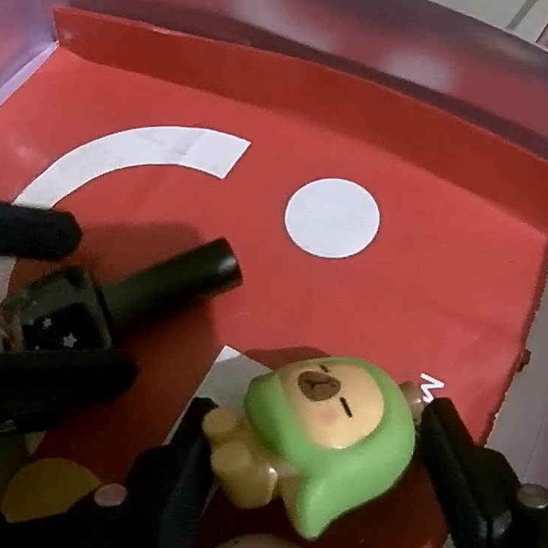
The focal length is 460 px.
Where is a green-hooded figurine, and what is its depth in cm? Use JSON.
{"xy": [324, 439], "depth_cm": 8.9}
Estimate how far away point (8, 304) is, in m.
0.113
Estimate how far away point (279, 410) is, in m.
0.094
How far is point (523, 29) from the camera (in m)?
0.945
